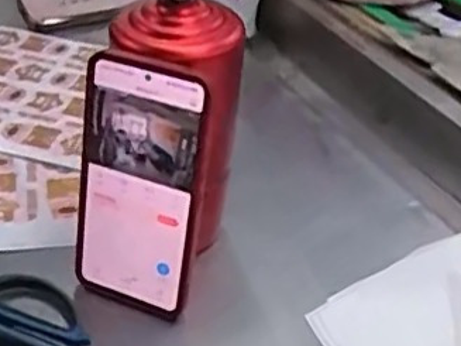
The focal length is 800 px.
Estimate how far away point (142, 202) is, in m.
0.49
